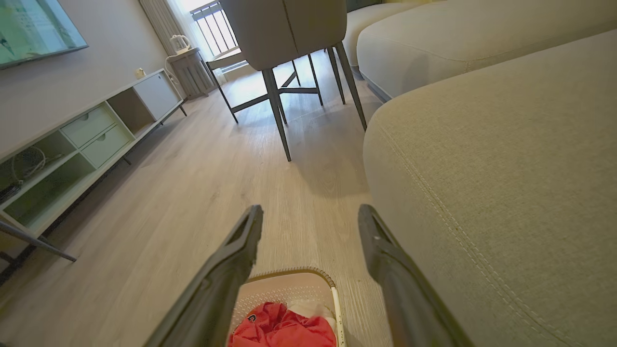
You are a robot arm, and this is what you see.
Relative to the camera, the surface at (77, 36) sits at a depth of 1.83 m.
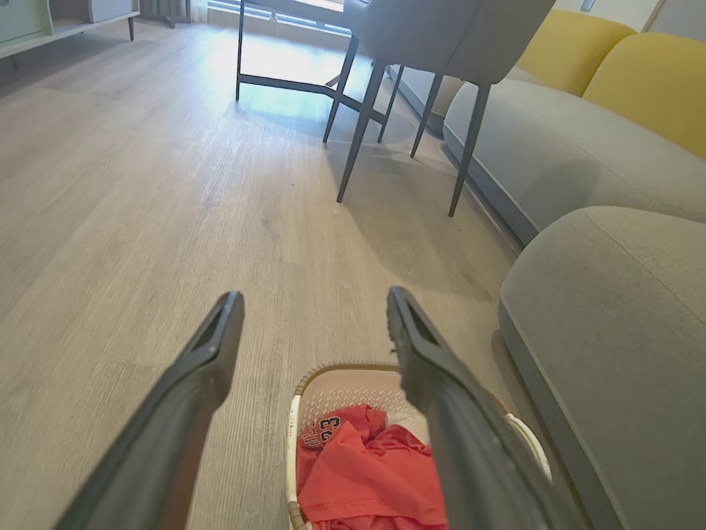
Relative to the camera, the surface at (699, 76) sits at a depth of 1.35 m.
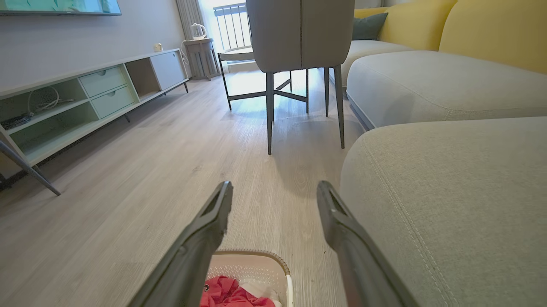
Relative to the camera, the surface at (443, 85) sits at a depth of 0.66 m.
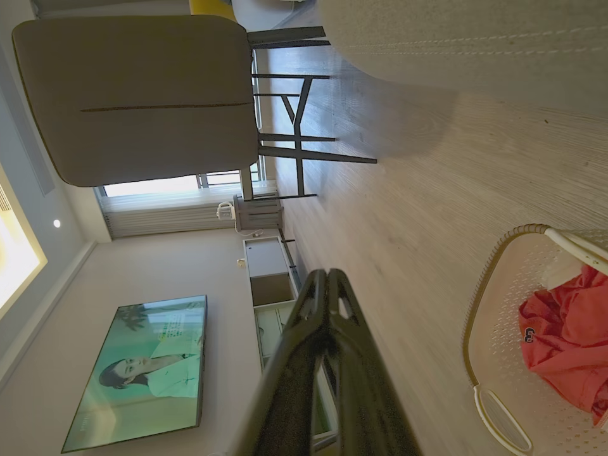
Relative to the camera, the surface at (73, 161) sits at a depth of 0.82 m.
